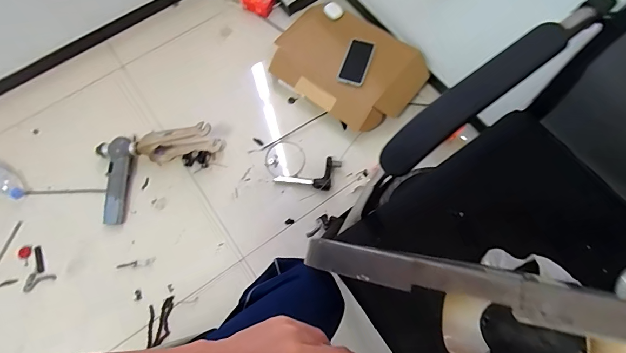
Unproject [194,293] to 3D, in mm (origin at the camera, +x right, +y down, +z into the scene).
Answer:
(-318, 314, 1002)

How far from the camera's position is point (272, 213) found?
42.39 inches

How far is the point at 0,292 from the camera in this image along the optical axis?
100.6 centimetres

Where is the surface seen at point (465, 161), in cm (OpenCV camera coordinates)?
(25.7, -2.5, 63.1)

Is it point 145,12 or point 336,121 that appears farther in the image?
point 145,12

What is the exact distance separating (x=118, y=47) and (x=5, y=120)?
0.41 metres

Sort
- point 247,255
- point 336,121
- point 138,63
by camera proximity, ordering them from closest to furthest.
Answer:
point 247,255
point 336,121
point 138,63

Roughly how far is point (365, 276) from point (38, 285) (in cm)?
106.2

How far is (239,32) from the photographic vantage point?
1309 mm

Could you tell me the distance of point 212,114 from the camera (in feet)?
4.74

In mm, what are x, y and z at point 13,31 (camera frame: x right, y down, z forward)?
(-925, -446, 1153)

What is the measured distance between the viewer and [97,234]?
105.0 centimetres

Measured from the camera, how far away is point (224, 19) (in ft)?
4.36

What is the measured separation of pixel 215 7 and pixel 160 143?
58.6cm

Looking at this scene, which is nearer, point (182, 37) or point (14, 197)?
point (14, 197)

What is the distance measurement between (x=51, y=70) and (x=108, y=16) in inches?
10.07

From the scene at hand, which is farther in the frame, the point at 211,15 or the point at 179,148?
the point at 211,15

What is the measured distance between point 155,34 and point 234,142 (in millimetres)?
521

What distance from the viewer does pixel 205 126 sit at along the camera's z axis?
3.461 ft

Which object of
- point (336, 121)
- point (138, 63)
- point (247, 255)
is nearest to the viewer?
point (247, 255)

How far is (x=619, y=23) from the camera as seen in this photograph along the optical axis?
488mm

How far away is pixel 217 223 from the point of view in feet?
3.54

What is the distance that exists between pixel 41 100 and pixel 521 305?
4.702 ft
